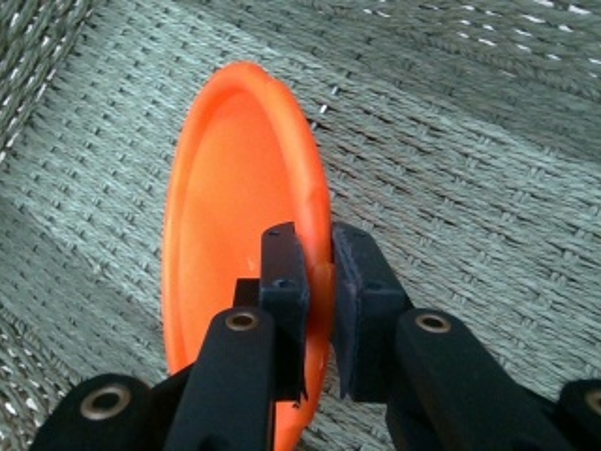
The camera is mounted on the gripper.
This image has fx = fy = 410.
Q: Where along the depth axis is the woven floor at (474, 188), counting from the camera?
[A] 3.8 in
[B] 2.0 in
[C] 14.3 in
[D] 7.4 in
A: [D] 7.4 in
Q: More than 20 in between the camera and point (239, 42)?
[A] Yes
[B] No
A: [B] No
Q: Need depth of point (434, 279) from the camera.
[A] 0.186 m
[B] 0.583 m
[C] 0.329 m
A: [A] 0.186 m
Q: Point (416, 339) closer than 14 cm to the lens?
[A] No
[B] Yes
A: [B] Yes
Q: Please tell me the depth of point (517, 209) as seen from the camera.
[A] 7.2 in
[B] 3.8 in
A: [A] 7.2 in
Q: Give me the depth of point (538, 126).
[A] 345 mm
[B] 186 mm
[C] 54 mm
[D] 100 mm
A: [B] 186 mm
